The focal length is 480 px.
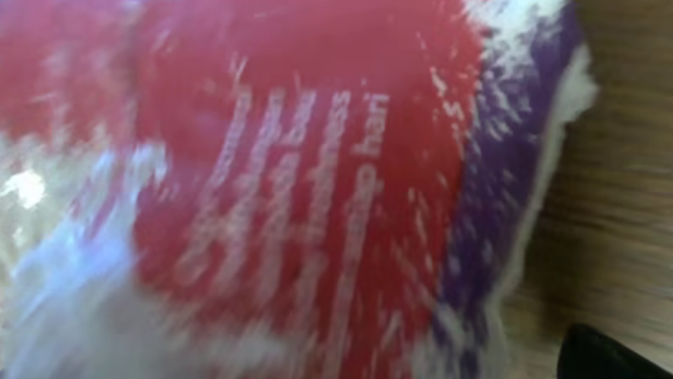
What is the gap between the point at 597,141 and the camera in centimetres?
9.9

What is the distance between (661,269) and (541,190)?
0.03 m

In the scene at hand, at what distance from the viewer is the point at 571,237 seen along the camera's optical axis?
103mm

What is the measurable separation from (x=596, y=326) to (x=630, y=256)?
0.02 m

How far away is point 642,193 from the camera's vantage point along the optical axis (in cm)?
9.8

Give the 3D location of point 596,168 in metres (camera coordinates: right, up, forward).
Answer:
(0.054, 0.004, 0.100)

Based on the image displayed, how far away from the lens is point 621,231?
10.0 cm

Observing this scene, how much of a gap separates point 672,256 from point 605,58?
42mm

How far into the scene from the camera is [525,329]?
0.11m

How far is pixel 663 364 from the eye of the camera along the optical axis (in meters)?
0.10

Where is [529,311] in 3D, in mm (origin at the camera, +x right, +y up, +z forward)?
(43, -27, 107)

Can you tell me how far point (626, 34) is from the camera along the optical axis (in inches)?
3.74

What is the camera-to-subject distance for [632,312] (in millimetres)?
101

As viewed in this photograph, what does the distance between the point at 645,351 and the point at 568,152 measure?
0.04m

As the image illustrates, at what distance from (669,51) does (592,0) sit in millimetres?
18

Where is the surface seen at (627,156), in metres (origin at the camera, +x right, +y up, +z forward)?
(0.059, 0.007, 0.098)

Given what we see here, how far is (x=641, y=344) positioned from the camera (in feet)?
0.33
